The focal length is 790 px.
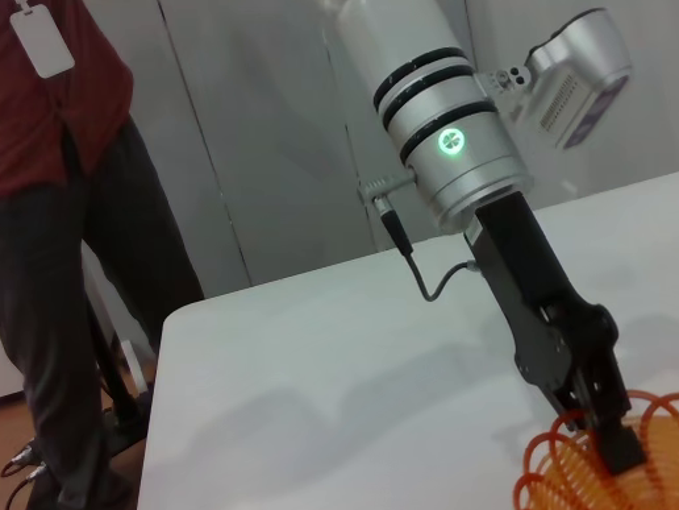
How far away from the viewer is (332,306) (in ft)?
2.329

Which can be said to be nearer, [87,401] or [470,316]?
[470,316]

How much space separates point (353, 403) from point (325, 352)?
3.12 inches

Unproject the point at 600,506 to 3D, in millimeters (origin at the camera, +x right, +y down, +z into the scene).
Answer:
(126, 122, 382)

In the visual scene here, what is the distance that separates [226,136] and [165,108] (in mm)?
158

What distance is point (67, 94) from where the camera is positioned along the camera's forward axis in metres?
1.223

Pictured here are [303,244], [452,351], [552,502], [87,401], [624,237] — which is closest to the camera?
[552,502]

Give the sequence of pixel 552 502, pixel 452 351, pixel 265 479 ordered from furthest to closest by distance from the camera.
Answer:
pixel 452 351
pixel 265 479
pixel 552 502

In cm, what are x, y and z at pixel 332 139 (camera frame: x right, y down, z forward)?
(-1.8, -29.4, 202.2)

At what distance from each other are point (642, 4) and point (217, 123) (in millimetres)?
1154

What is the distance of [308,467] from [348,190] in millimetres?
1610

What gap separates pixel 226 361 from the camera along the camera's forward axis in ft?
2.161

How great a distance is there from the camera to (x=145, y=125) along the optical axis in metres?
1.967

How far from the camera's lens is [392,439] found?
519mm

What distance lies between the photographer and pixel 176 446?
0.565 metres

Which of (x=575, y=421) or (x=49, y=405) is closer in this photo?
(x=575, y=421)

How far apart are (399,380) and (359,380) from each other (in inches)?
1.20

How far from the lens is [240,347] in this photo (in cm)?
67.5

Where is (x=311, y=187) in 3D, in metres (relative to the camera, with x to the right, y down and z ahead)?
(-0.073, -0.175, 2.075)

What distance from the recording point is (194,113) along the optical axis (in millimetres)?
1966

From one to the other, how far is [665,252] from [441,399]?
264 millimetres

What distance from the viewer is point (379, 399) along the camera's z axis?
0.563 m
